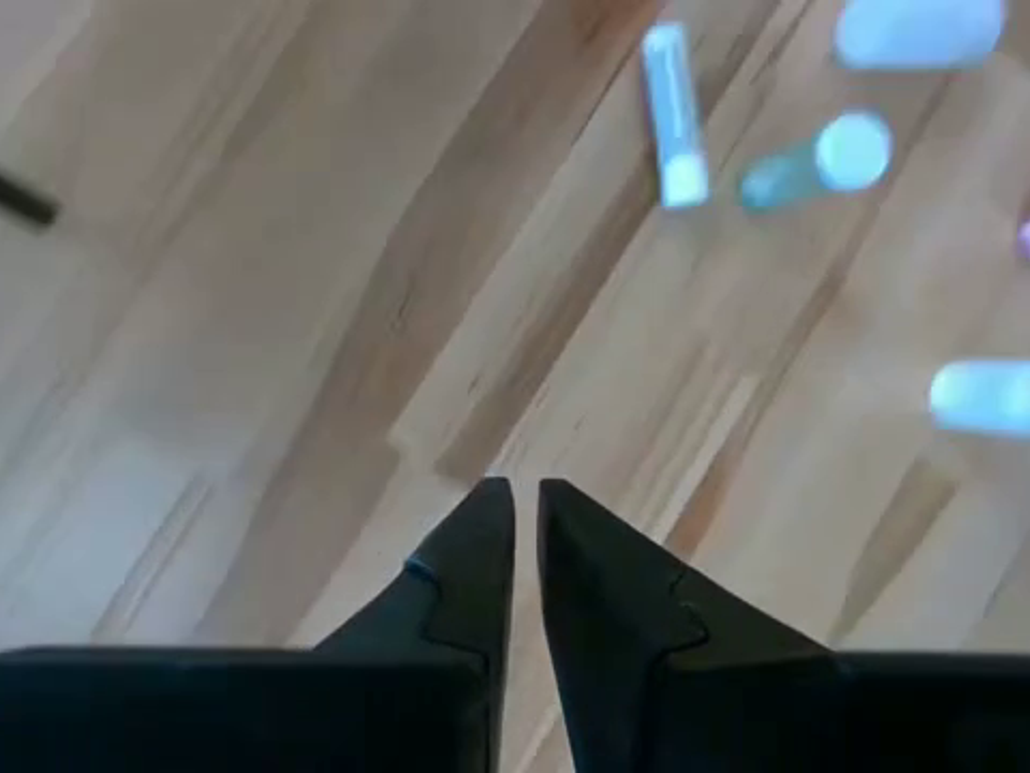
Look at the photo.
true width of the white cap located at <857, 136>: 2.8 centimeters
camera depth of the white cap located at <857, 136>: 25.4 centimeters
